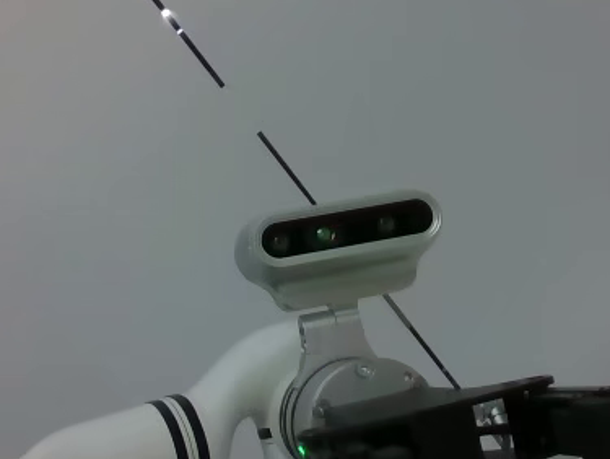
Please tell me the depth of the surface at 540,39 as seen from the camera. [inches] 31.4 inches.
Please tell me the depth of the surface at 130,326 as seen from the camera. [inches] 32.3 inches.
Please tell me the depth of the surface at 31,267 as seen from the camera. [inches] 32.0 inches.
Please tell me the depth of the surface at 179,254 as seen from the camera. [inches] 32.2 inches.
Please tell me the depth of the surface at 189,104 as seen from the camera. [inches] 31.7 inches.
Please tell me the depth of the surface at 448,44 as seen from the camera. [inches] 31.6 inches.
